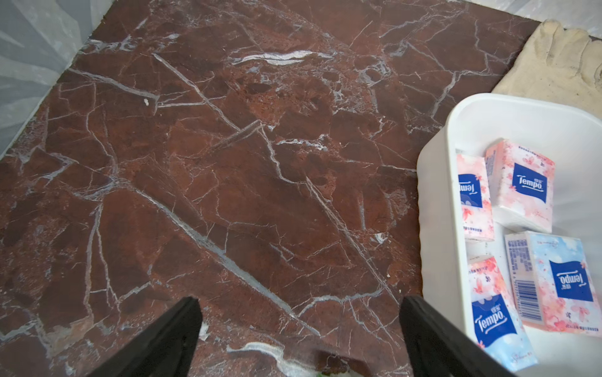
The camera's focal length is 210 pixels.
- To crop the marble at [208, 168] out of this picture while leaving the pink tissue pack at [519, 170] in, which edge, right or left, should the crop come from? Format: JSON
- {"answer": "left"}
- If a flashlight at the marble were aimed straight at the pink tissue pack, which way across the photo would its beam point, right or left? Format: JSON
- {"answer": "right"}
